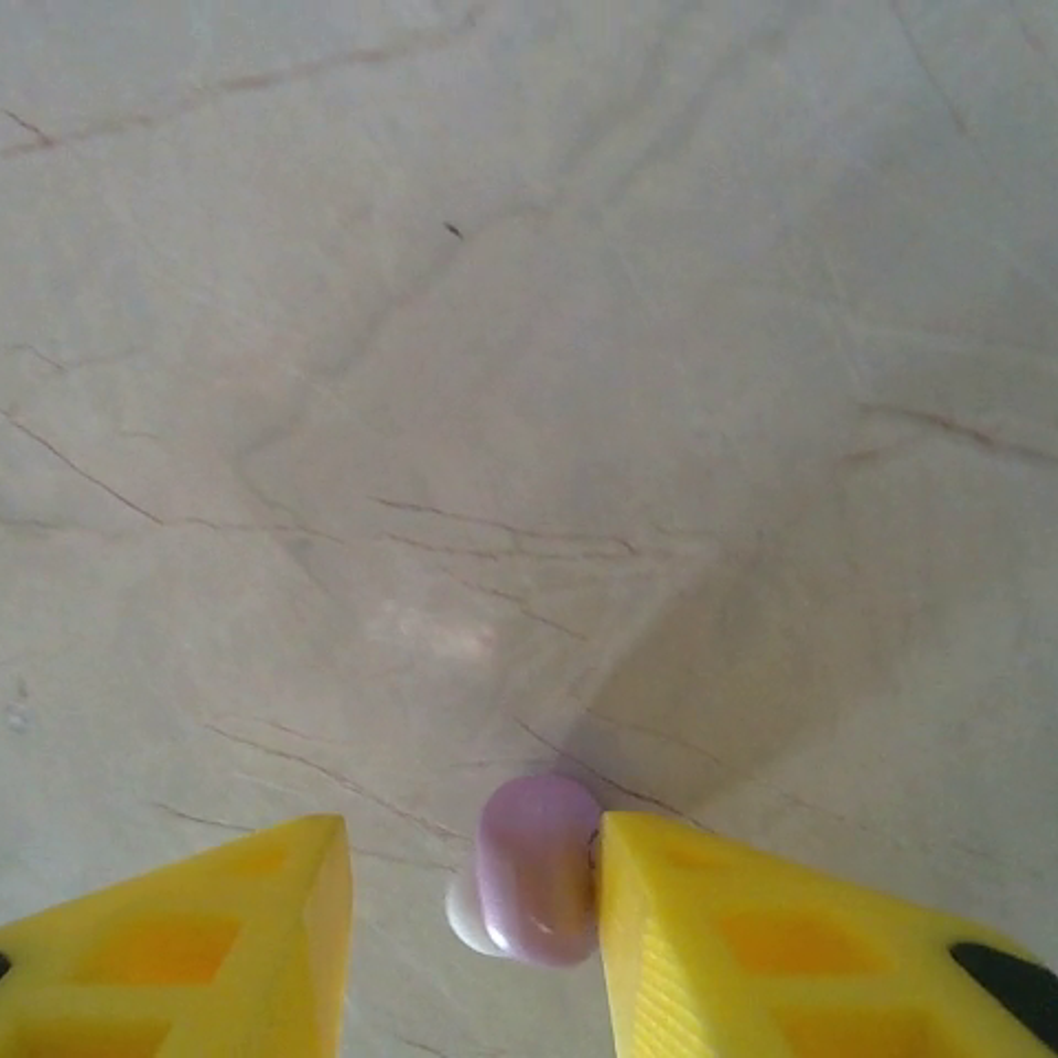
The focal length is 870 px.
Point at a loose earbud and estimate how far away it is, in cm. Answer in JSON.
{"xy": [541, 873], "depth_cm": 9.8}
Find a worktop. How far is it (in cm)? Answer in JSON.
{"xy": [426, 331], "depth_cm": 9.5}
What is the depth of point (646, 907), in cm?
7.0
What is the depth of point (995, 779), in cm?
8.3
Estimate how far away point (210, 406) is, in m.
0.111
